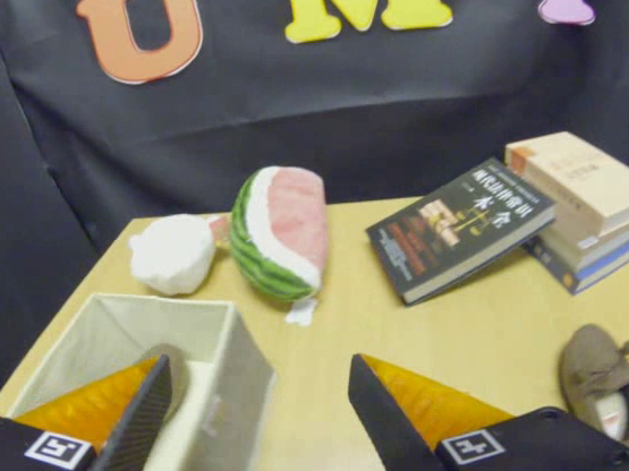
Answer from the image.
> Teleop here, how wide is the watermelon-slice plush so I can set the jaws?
5.5 inches
